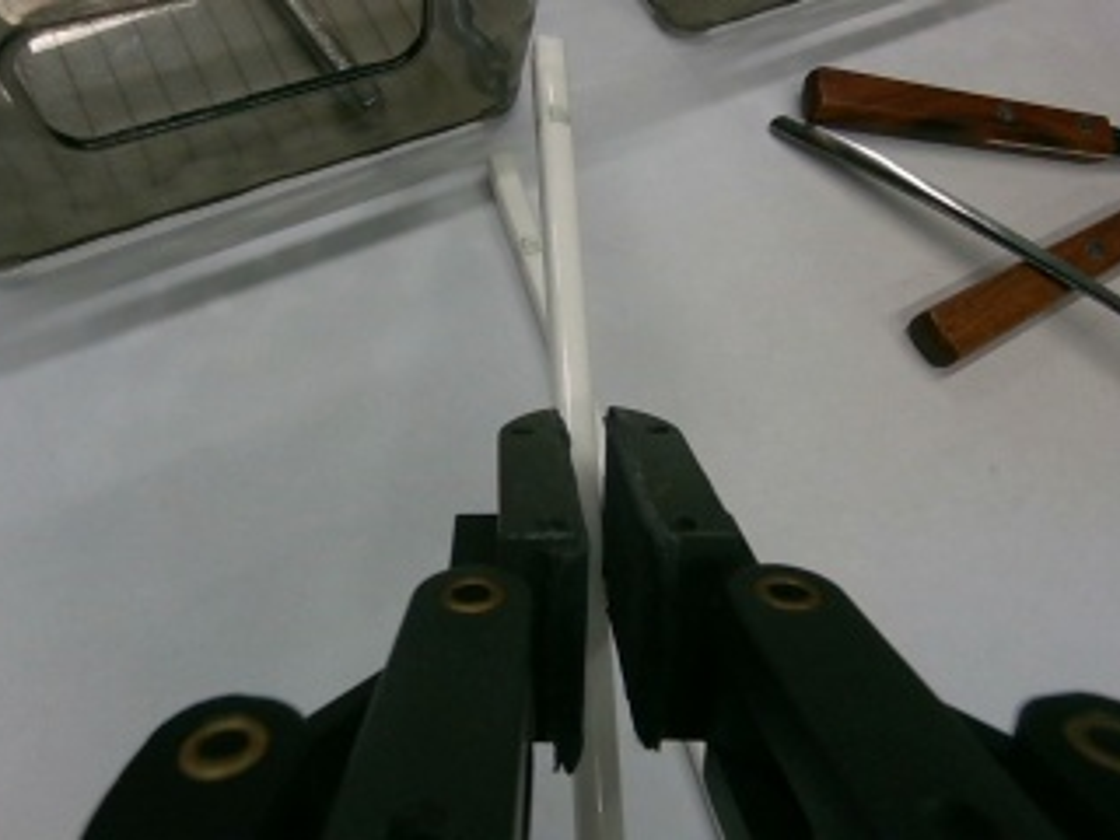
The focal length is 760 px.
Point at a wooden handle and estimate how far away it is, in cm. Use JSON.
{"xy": [852, 99], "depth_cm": 22.4}
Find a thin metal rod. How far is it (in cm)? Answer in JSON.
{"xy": [824, 141], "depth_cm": 22.3}
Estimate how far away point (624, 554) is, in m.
0.086
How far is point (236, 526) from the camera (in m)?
0.169
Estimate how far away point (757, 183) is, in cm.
22.2
